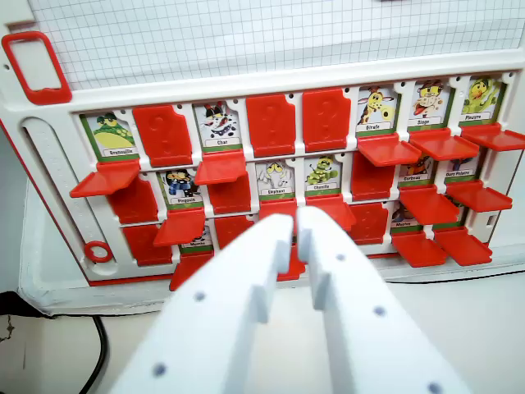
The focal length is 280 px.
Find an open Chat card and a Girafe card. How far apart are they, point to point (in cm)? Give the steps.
Open Chat card: at (216, 125), depth ≈ 17.4 cm
Girafe card: at (376, 109), depth ≈ 17.4 cm
Offset across the image ≈ 9.8 cm
Depth offset = 17.4 - 17.4 = 0.0 cm
Total distance = √(offset across the image² + depth offset²) = √(9.8² + 0.0²) = 9.8 cm
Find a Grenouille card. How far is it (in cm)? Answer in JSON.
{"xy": [109, 134], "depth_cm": 16.9}
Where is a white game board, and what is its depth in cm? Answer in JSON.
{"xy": [271, 80], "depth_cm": 15.5}
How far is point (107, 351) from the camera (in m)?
0.220
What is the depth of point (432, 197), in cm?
18.8
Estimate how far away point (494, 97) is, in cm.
17.2
